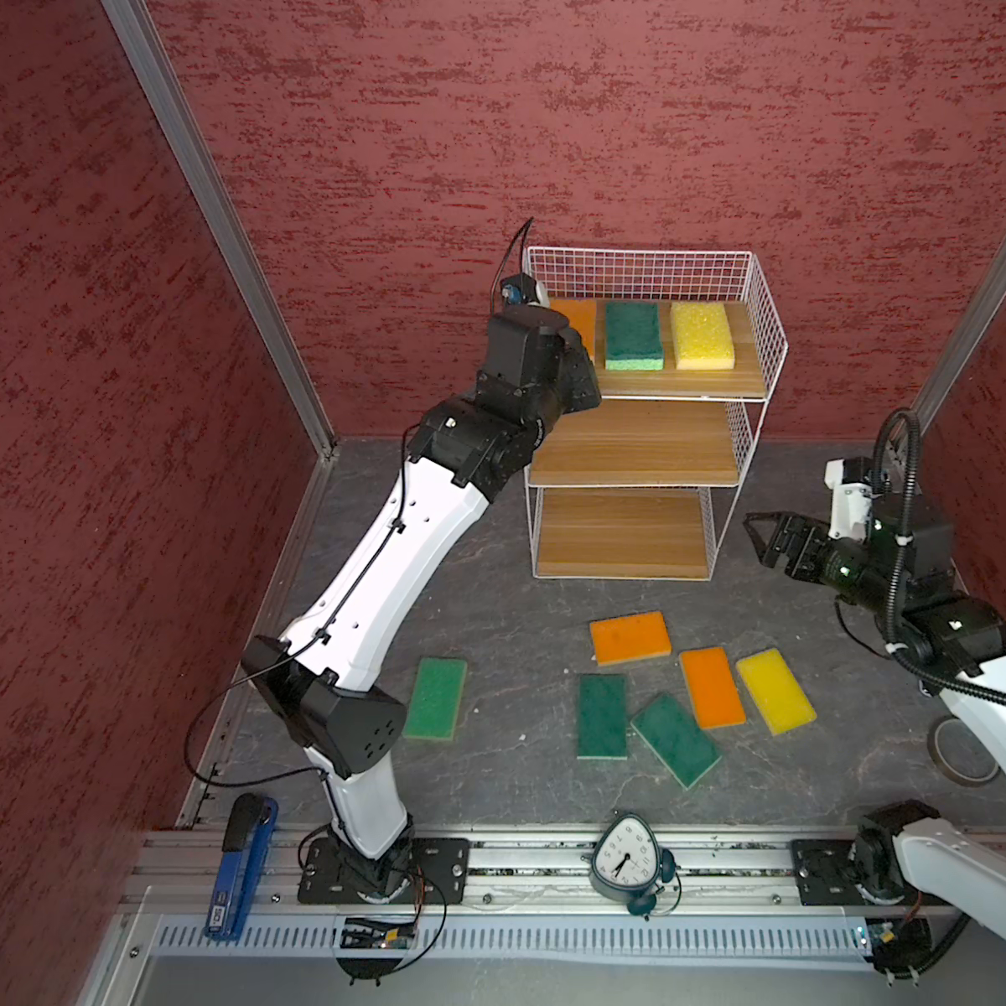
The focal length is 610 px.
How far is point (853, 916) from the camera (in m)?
0.73
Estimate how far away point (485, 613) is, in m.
1.00
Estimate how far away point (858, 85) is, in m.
0.77
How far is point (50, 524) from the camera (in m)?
0.64
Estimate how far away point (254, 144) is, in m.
0.84
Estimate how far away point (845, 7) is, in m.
0.71
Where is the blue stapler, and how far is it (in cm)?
(244, 865), 73.7 cm
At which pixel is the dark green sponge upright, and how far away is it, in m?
(602, 695), 0.890 m
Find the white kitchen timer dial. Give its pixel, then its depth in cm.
(627, 863), 72.9 cm
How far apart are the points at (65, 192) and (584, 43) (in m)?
0.60
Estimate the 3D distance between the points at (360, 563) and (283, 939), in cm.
57.2
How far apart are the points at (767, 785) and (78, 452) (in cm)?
93.6
